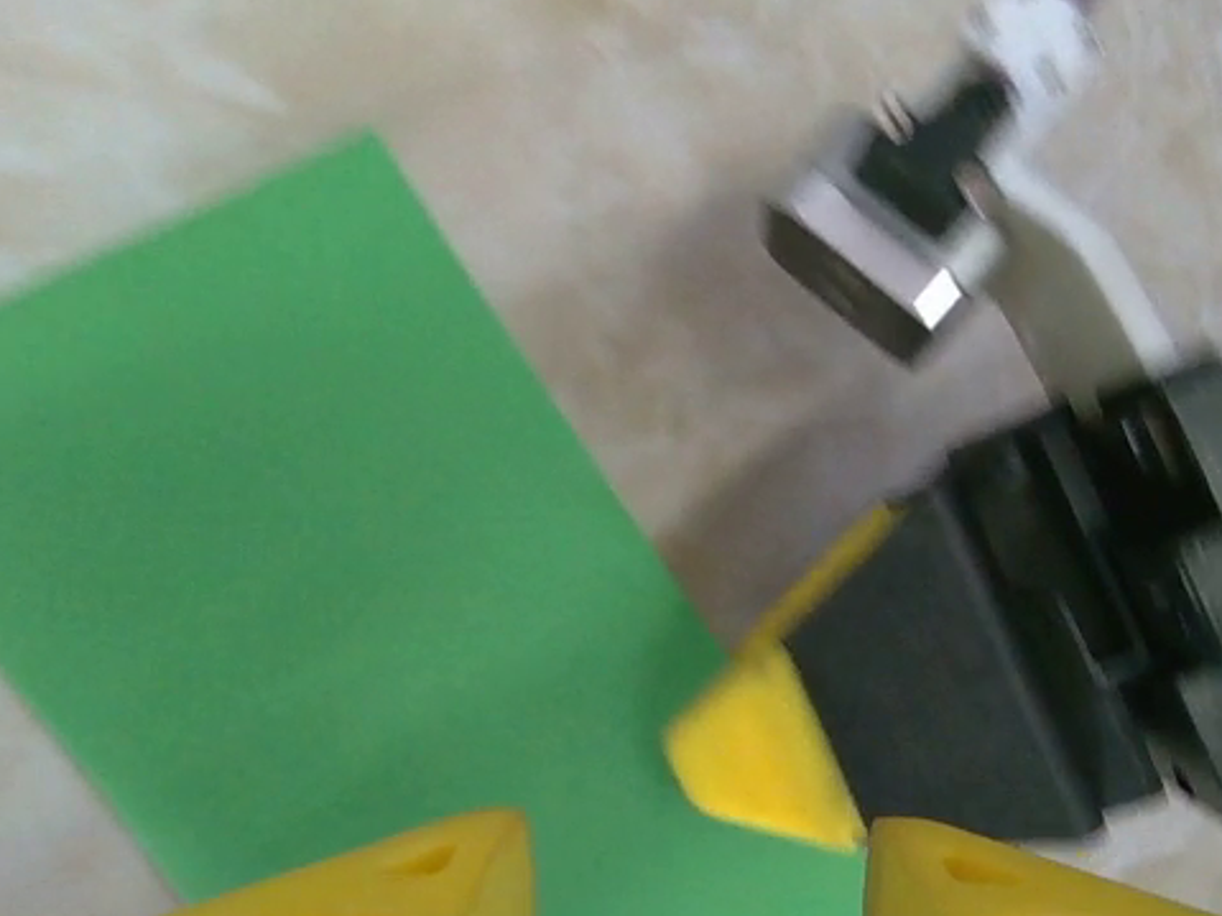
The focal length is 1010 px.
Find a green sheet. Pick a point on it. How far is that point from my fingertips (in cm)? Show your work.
Where the fingertips would meet: pixel (701, 865), depth ≈ 9.4 cm
Green sheet: pixel (241, 488), depth ≈ 17.2 cm
Forward = object depth - fingertip depth = 17.2 - 9.4 = 7.8 cm
Right of the fingertips ≈ -7.8 cm
Down from the fingertips ≈ -3.6 cm
Total distance = √(forward² + right² + down²) = √(7.8² + (-7.8)² + (-3.6)²) = 11.6 cm
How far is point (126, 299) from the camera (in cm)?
16.7
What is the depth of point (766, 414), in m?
0.238
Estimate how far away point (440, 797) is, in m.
0.183
